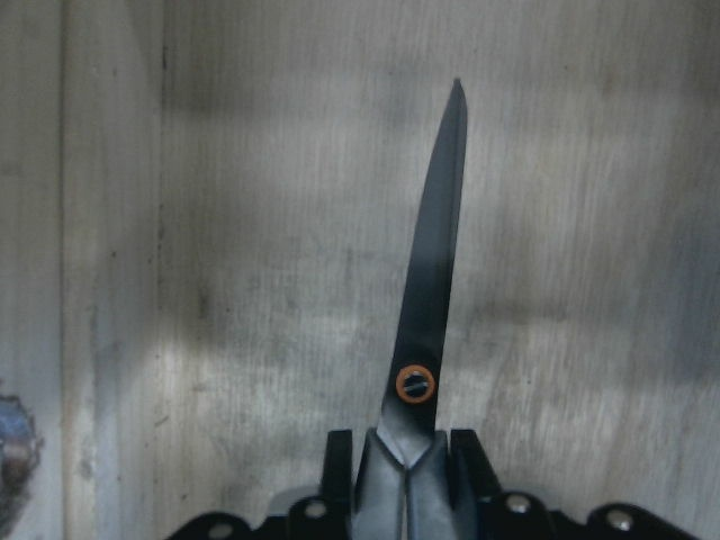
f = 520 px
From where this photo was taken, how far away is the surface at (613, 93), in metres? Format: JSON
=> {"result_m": 0.159}
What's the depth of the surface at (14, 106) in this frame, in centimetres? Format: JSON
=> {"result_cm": 12.1}
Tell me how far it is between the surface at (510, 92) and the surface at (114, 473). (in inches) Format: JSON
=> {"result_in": 6.7}
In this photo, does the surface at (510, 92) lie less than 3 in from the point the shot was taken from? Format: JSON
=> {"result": false}
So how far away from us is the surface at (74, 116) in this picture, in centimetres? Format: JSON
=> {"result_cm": 13.8}
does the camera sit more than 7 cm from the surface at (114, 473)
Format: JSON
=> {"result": true}
